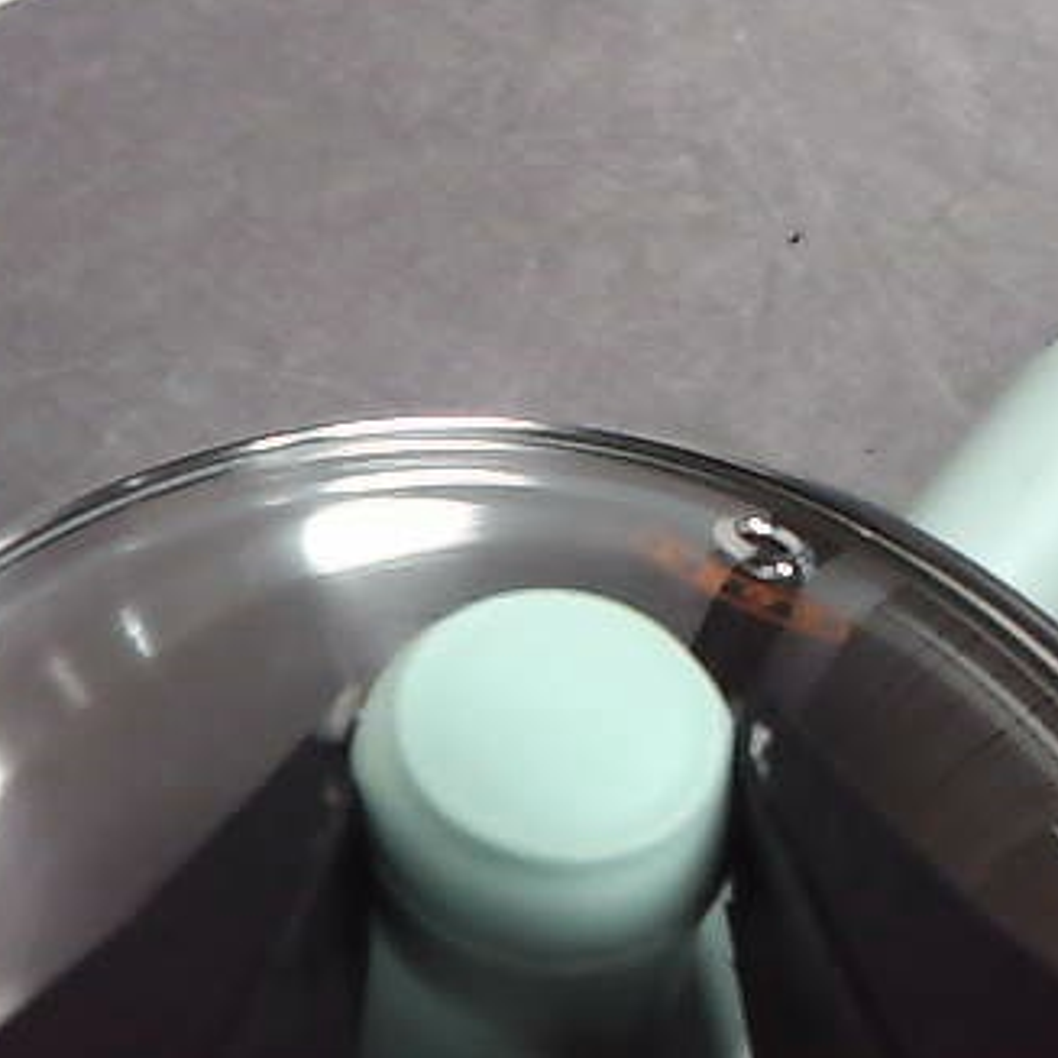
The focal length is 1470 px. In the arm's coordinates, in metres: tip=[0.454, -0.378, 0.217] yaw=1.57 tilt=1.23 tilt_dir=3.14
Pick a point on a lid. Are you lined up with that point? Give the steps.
Lid: pixel (40, 736)
Going straight down, the gripper lands at: (560, 752)
Gap right in the image: about -0.058 m
Gap up in the image: about 0.027 m
Image right, in the arm's axes = (cos(yaw), sin(yaw)) = (cos(1.57), sin(1.57)) = (0.001, 1.000)
Image up, in the arm's axes = (-sin(yaw), cos(yaw)) = (-1.000, 0.001)
Move = gap right * image right + gap up * image up = -0.058 * (0.001, 1.000) + 0.027 * (-1.000, 0.001) = (-0.027, -0.058) m
Target = tip + move = (0.454, -0.378) + (-0.027, -0.058) = (0.427, -0.436) m
Length of the move = sqrt((-0.027)^2 + (-0.058)^2) = 0.064 m
Lined up (within 0.02 m)? 0.064 >= 0.02, so no
